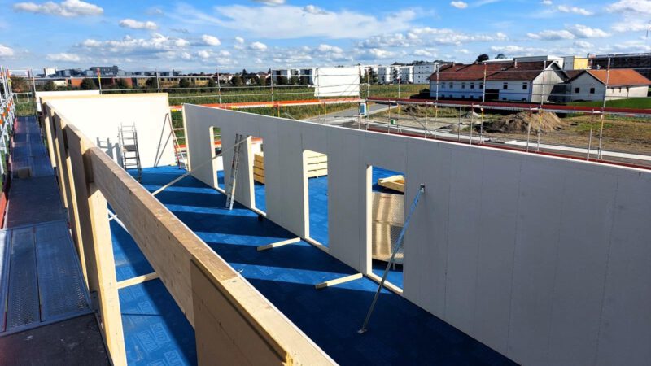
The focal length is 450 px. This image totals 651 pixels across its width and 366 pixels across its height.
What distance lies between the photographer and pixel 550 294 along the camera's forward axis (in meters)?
5.95

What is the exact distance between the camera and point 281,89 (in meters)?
35.5

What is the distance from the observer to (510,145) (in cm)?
1080

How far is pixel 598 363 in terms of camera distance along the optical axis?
219 inches

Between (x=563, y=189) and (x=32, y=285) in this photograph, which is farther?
(x=563, y=189)

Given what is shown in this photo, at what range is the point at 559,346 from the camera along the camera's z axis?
5.94 metres

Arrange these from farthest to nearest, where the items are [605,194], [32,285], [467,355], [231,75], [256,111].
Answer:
[256,111] > [231,75] > [467,355] > [605,194] > [32,285]

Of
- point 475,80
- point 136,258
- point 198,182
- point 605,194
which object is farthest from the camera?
point 198,182

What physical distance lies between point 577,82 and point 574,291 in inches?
298

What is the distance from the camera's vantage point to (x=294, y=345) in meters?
1.15

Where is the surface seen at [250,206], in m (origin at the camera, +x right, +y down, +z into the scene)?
(-2.38, 0.73, 14.20)

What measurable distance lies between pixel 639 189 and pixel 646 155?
4.95 meters

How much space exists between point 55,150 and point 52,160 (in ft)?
11.9

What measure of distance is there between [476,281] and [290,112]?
25.6 m

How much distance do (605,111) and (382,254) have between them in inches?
212

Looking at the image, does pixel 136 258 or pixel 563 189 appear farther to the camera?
pixel 136 258

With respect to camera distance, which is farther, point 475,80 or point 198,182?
point 198,182

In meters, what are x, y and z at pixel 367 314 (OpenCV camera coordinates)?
(0.72, 2.25, 7.68)

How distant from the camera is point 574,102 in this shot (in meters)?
12.8

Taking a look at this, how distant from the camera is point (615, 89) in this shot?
37.7 feet

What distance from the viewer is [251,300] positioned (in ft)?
4.47

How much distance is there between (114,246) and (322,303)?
586 cm

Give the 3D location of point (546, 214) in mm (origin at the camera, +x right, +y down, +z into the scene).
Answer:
(2915, 413, 5926)
